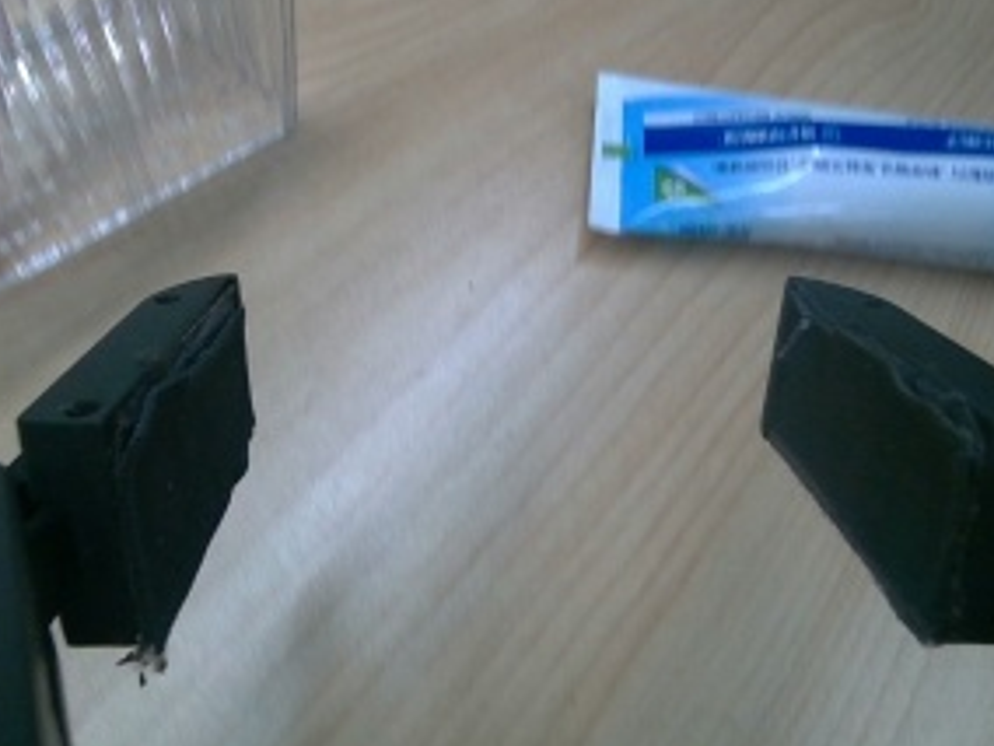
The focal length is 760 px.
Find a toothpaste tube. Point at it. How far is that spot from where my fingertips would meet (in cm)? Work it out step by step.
Where the fingertips would meet: pixel (529, 350), depth ≈ 11.2 cm
Toothpaste tube: pixel (722, 166), depth ≈ 20.1 cm
Forward = object depth − fingertip depth = 20.1 − 11.2 = 8.9 cm
Right of the fingertips ≈ 5.9 cm
Down from the fingertips ≈ -4.7 cm
Total distance = √(forward² + right² + down²) = √(8.9² + 5.9² + (-4.7)²) = 11.7 cm
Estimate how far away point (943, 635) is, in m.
0.077
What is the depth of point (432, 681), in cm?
14.8
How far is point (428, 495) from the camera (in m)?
0.166
